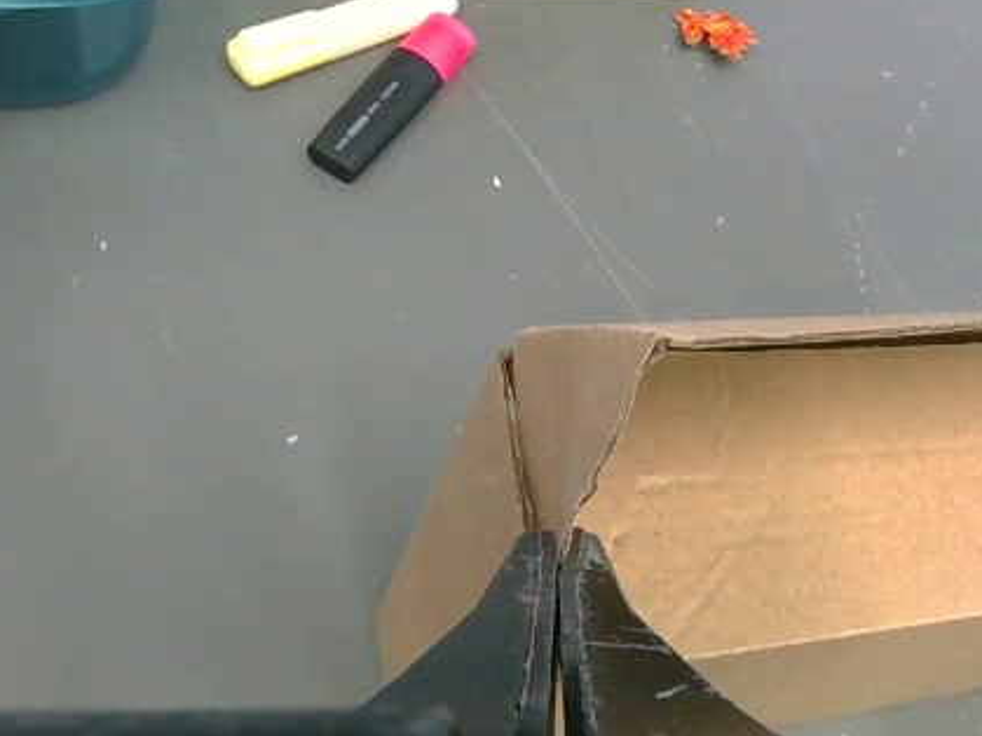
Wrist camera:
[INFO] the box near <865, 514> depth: 6.7 inches
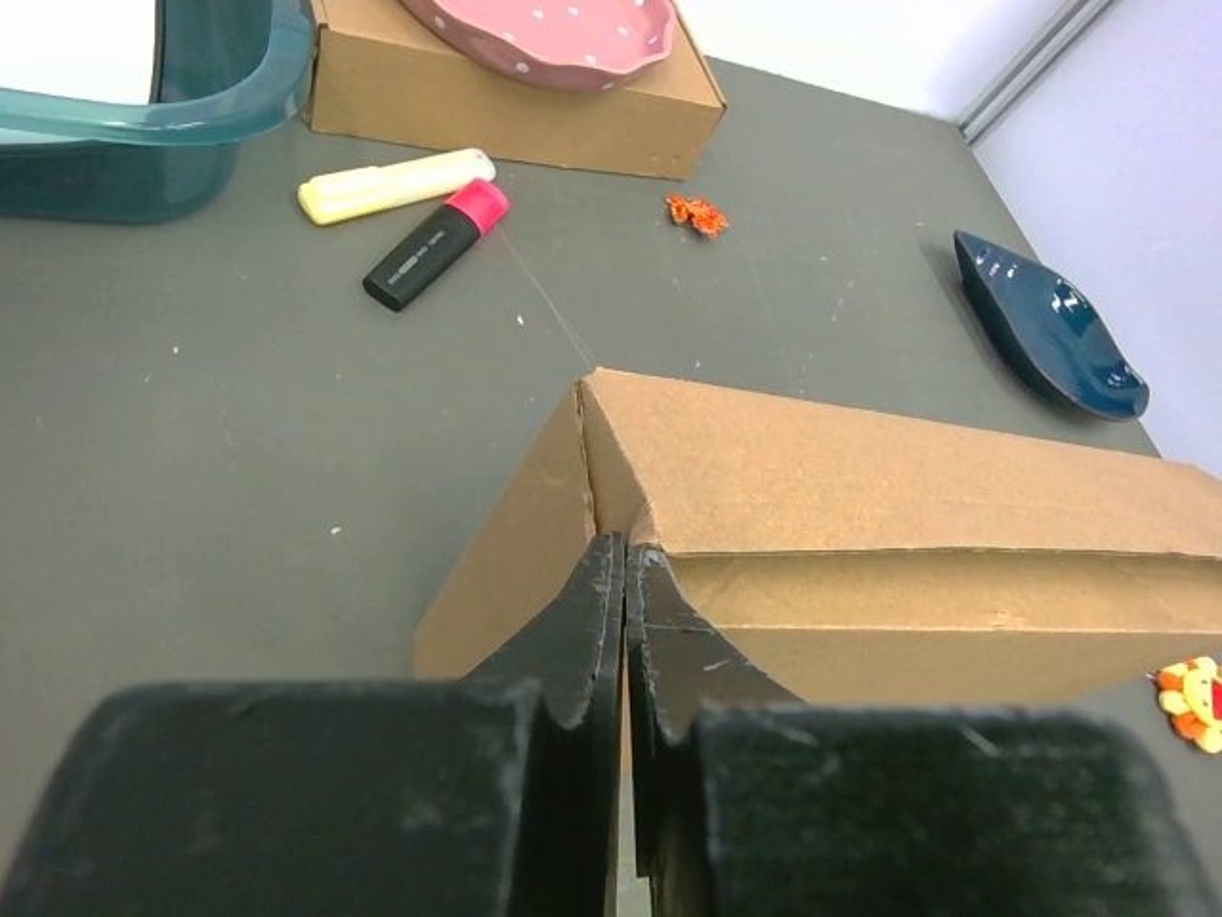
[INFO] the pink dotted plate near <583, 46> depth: 17.4 inches
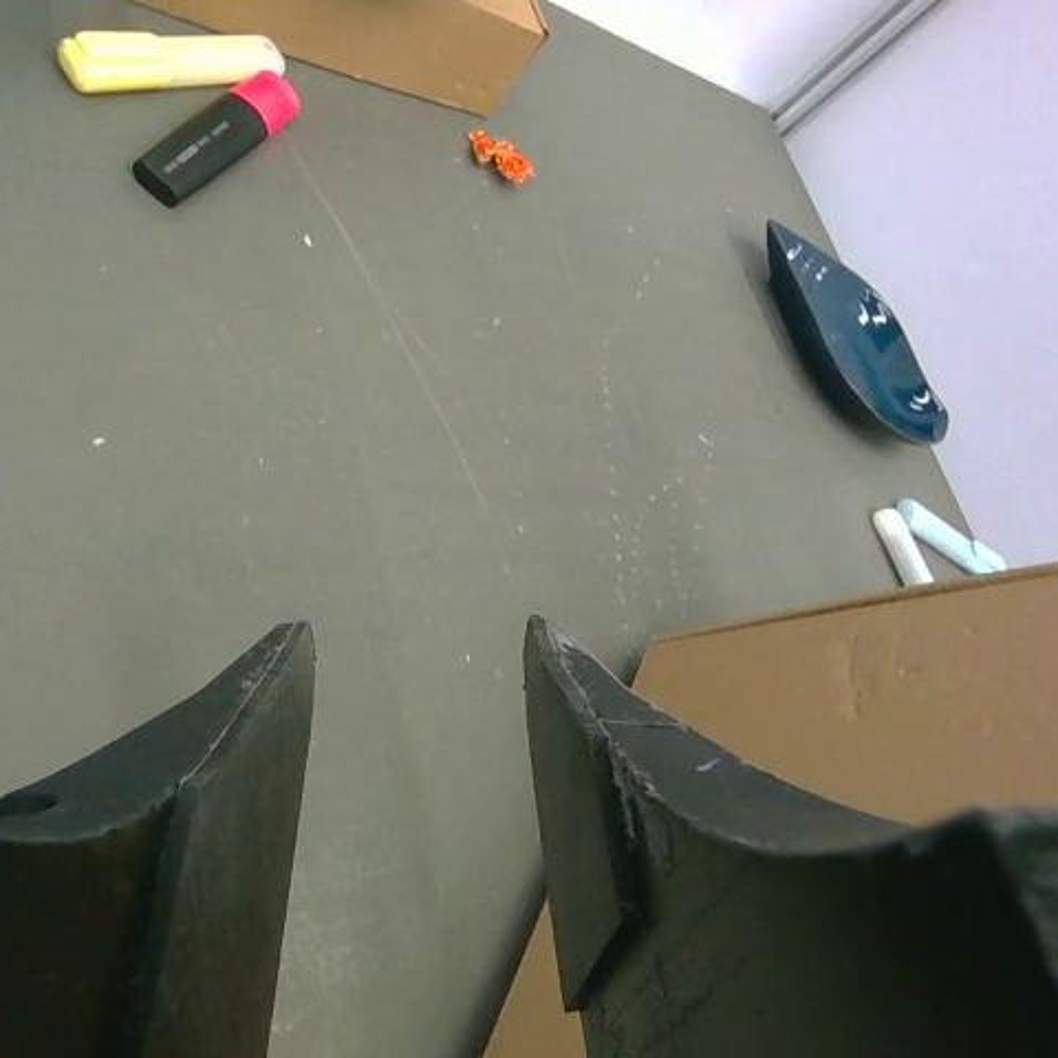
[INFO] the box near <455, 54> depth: 19.3 inches
